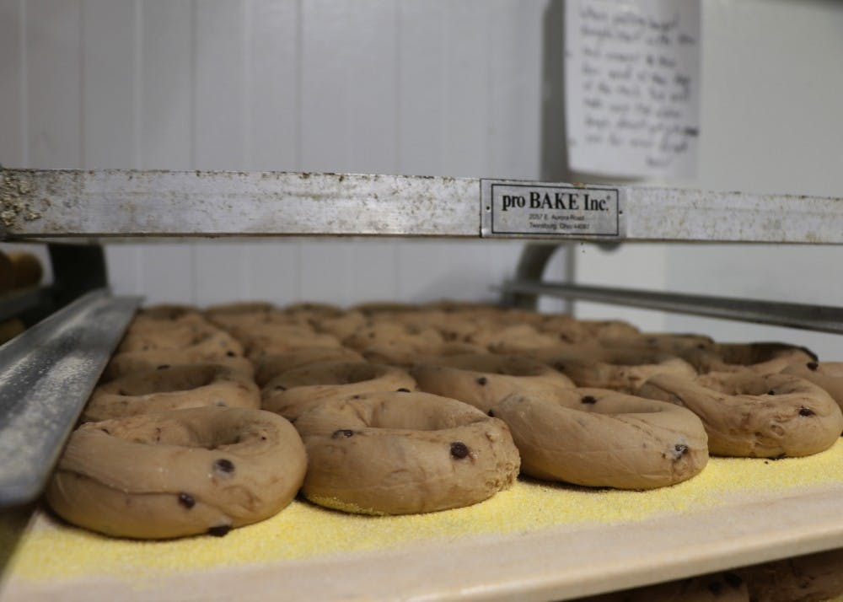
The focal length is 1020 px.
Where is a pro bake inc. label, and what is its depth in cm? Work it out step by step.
Position in the image: (550, 210)
Edges: (483, 206), (621, 213)
Apparent span = sqrt((621 - 483)^2 + (213 - 206)^2) = 138 px
Actual span ≈ 6.3 cm
Depth = focal length * actual span / apparent span = 1020 * 6.3 / 138 = 46.6 cm
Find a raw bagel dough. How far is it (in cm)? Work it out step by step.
Position in the image: (178, 473)
Edges: (49, 486), (304, 458)
Apparent span = sqrt((304 - 49)^2 + (486 - 458)^2) = 257 px
Actual span ≈ 9.7 cm
Depth = focal length * actual span / apparent span = 1020 * 9.7 / 257 = 38.5 cm
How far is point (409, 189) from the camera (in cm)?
43.5
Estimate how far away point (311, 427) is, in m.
0.44
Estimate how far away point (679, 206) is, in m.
0.49
